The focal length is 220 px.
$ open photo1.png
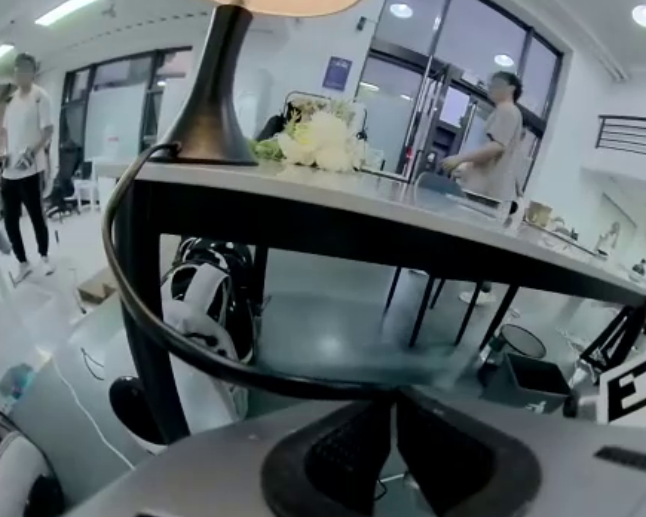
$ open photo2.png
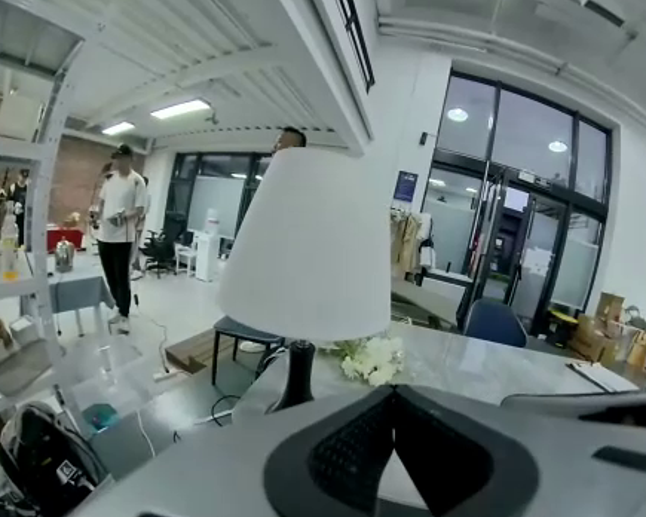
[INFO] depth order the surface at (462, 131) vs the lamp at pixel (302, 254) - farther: surface at (462, 131)
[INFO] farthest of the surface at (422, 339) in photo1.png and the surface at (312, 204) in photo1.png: surface at (422, 339) in photo1.png
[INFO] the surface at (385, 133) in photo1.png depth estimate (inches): 117.6
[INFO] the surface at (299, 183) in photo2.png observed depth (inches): 8.2
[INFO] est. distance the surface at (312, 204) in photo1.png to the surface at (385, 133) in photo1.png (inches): 137.5
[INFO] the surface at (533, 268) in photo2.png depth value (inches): 101.6
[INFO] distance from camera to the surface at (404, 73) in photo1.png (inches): 104.4
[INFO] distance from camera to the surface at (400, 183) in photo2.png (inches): 122.2
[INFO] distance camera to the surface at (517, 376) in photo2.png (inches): 16.5
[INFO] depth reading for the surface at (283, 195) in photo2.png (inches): 8.3
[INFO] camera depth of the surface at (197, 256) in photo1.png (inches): 27.7
